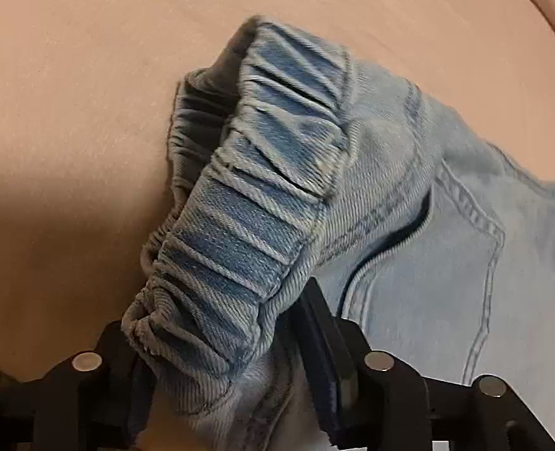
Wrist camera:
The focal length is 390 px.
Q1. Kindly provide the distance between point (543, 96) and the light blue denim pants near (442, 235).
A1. My estimate is 13.1in.

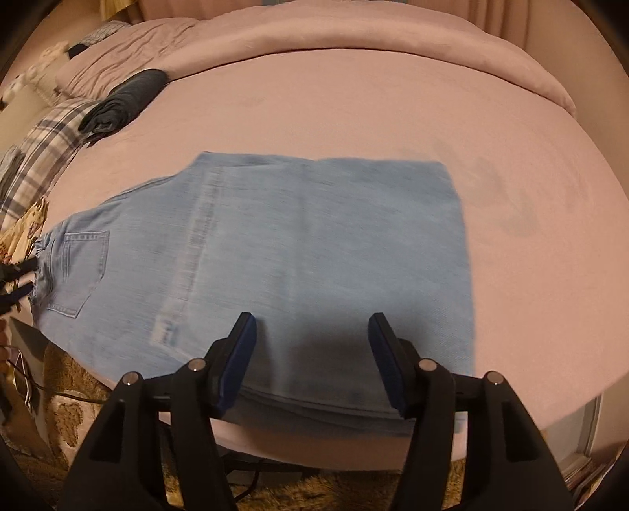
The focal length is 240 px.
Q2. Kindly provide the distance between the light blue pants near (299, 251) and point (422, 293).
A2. My estimate is 3.4in.

